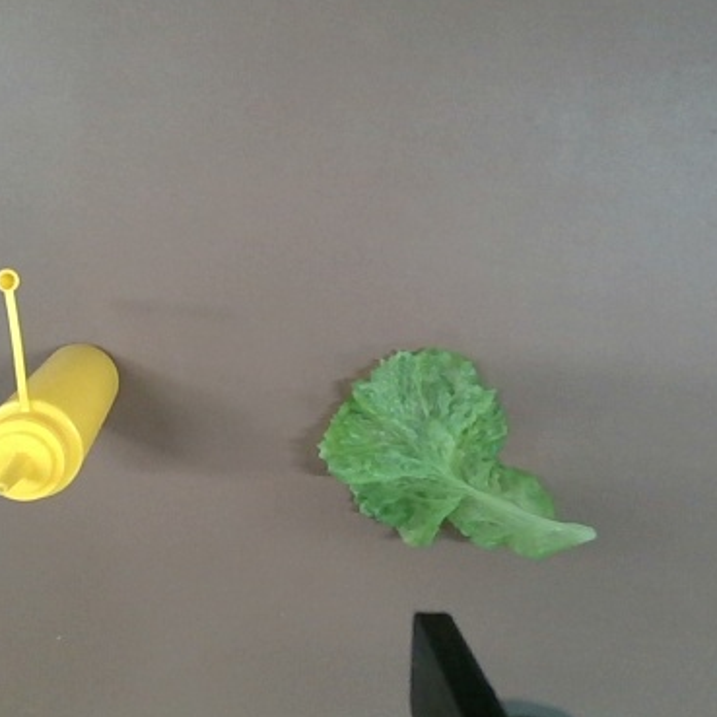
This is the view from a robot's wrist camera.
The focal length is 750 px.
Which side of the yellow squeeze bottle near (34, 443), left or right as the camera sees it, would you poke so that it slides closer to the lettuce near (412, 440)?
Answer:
left
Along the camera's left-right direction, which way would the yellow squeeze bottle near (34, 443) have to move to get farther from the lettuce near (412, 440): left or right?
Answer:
left
